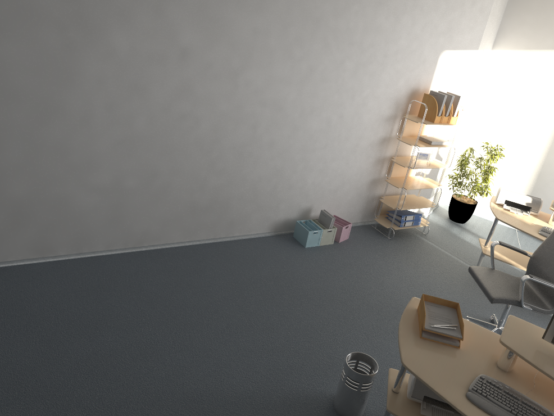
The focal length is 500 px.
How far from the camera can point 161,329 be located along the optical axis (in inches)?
144

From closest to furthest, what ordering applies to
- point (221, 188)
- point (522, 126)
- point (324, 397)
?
point (324, 397), point (221, 188), point (522, 126)

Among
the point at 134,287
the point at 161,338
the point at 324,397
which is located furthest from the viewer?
the point at 134,287

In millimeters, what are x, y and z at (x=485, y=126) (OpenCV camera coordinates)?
(2768, -1085, 6634)

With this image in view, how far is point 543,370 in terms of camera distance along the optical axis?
2536 mm

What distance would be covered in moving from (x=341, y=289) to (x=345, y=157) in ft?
5.08

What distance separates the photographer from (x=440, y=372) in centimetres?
263

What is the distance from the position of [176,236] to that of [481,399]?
10.2ft

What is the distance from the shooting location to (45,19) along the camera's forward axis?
11.3ft

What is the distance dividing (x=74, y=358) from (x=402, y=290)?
2.94 m

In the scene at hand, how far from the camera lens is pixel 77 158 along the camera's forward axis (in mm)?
3968

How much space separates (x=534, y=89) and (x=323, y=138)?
119 inches

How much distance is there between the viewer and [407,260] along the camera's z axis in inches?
211

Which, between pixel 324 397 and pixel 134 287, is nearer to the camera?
pixel 324 397

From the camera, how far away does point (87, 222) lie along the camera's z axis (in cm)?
425

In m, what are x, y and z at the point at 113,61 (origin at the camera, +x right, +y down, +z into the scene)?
(-1.24, -1.11, 3.79)

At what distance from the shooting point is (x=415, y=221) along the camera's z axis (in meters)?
5.87

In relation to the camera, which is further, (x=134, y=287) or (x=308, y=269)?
(x=308, y=269)

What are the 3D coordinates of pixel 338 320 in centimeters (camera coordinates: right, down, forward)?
(51, 93, 414)

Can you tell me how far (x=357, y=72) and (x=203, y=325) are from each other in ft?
9.49

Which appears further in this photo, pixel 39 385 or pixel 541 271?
pixel 541 271

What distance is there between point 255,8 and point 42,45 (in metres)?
1.71

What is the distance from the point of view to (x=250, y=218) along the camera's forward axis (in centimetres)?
512
